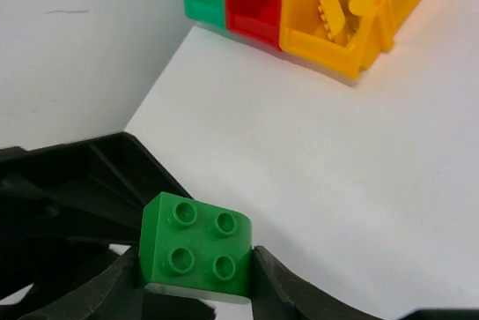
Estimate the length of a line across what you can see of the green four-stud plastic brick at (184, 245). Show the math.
Physical span ≈ 4.2 cm
Edge pixels: (140, 240), (251, 254)
Span in pixels = √((251 − 140)² + (254 − 240)²) = 112 px
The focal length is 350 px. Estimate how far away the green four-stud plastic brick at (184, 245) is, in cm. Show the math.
Distance = focal length × physical span ÷ span in pixels = 350 × 4.2 ÷ 112 = 13.1 cm
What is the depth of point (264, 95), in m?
0.484
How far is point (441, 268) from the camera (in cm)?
30.3
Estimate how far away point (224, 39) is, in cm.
57.5
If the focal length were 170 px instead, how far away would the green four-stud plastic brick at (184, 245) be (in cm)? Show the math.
Distance = focal length × physical span ÷ span in pixels = 170 × 4.2 ÷ 112 = 6.4 cm
